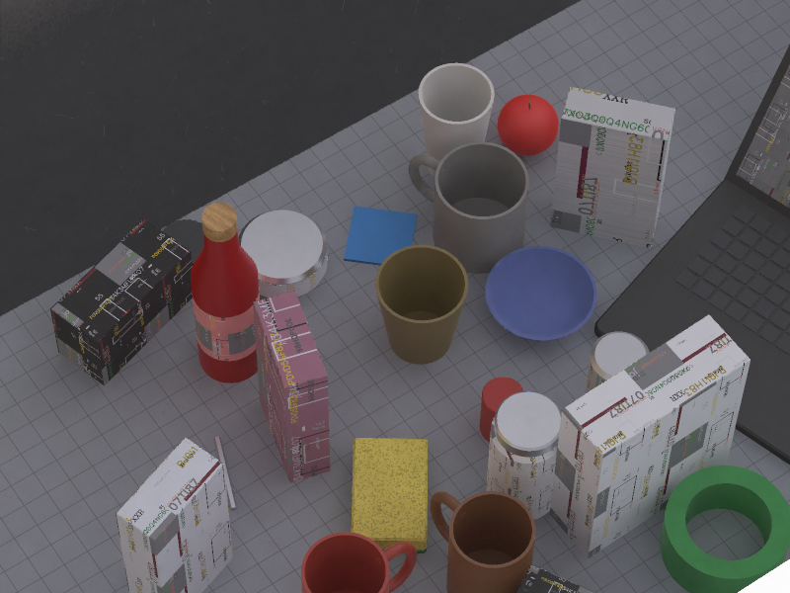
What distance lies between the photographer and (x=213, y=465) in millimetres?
2252

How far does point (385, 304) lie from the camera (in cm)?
243.4

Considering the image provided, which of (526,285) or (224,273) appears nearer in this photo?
(224,273)

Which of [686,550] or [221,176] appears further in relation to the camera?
[221,176]

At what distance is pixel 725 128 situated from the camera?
2.655 m

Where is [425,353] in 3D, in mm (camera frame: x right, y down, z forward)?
(28, 52, 2486)

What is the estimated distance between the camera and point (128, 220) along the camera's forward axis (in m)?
2.998

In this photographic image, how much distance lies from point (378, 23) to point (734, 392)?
83.8 centimetres

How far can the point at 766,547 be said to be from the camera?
2357mm

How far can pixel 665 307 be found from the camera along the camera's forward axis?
2530mm

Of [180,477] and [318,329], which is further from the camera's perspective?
[318,329]

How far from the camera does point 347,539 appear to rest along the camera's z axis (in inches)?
90.49

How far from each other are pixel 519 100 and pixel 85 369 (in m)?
0.493

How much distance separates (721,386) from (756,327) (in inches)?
9.23

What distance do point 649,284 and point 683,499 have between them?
0.251 meters

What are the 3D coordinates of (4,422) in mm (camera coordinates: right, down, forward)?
(-358, 115, 2473)

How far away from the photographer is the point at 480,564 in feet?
7.476
